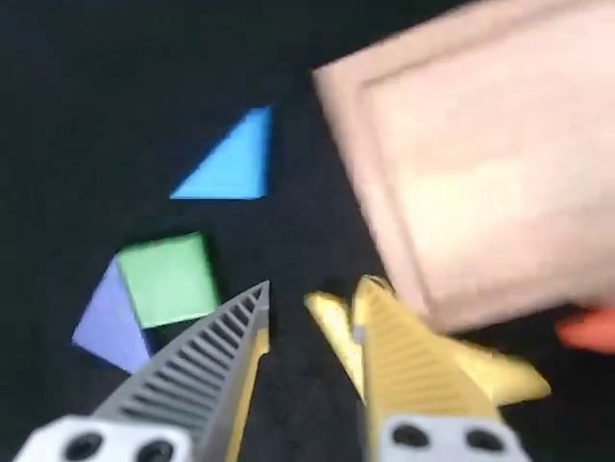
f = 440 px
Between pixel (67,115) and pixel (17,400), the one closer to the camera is pixel (67,115).
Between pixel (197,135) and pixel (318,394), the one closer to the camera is pixel (197,135).
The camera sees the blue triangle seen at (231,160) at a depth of 0.17 meters.
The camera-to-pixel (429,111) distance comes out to 0.16 meters.
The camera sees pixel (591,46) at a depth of 0.15 meters.
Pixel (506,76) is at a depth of 0.15 meters.
